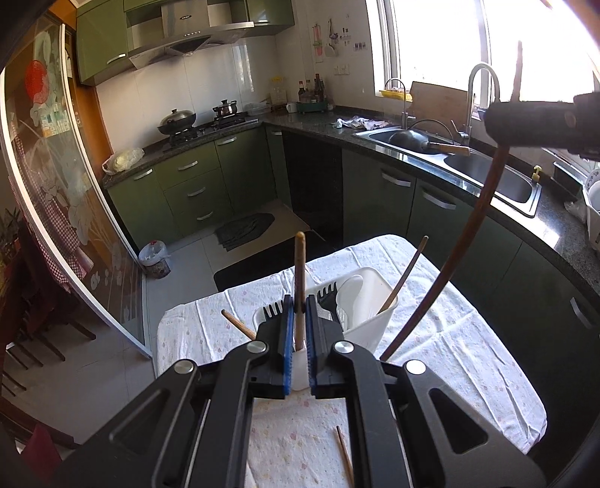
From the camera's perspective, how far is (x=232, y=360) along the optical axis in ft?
0.233

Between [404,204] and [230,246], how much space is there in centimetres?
133.4

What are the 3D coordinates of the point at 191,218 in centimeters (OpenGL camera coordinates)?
(-85.3, 21.7, -170.1)

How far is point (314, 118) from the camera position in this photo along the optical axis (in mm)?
1356

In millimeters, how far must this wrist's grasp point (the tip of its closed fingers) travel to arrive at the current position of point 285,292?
321

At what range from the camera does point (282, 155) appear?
1535 mm

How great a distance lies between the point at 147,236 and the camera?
1.554 meters

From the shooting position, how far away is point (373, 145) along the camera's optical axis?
829mm

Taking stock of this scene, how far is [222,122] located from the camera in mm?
1613

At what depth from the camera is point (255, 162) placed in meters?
1.723

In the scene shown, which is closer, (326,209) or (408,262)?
(408,262)

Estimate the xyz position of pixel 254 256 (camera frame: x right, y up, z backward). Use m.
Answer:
(-0.306, -0.073, -1.623)

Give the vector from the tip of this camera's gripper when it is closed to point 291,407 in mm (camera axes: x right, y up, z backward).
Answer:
(-8, -199, -146)

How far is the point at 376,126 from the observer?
1.038 m

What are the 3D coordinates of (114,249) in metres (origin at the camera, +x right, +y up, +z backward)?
(-1.198, -0.026, -1.160)

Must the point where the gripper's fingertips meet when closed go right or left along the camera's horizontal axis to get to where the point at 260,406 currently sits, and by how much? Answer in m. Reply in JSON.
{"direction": "left", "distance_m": 0.056}

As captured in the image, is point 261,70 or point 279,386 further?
point 261,70

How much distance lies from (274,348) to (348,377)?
0.101 feet

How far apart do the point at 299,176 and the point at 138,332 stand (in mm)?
1408

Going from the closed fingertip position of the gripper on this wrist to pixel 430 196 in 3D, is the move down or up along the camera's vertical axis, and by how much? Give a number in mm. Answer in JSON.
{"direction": "up", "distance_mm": 189}

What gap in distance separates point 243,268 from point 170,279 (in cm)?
58.9

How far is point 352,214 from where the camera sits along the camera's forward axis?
112.7cm

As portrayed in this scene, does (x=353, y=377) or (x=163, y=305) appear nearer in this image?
(x=353, y=377)

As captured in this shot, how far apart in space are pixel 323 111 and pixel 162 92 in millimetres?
1409

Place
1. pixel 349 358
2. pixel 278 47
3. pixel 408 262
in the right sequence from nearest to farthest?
pixel 349 358 < pixel 408 262 < pixel 278 47

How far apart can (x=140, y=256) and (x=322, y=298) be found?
5.697 feet

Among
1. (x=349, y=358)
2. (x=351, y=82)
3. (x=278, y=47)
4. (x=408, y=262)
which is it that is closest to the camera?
(x=349, y=358)
